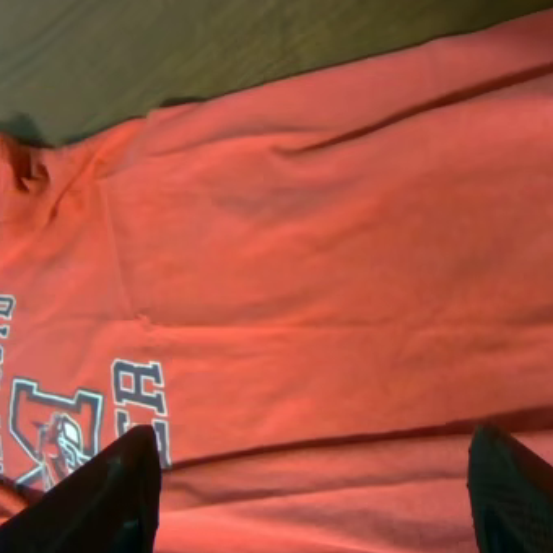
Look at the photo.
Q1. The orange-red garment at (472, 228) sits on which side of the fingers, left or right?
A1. right

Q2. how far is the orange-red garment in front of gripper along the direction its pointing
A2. about 0.18 metres

